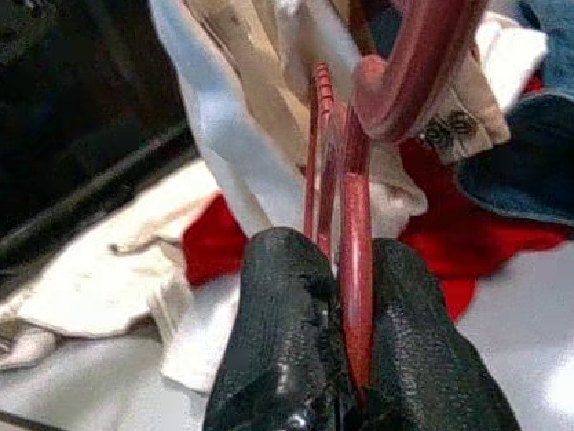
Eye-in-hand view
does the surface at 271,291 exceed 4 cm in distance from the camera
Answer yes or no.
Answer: Yes.
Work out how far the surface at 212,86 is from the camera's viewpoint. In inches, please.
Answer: 8.9
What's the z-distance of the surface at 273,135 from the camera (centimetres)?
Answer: 23.4
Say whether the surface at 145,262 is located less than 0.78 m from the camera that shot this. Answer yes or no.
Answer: Yes.
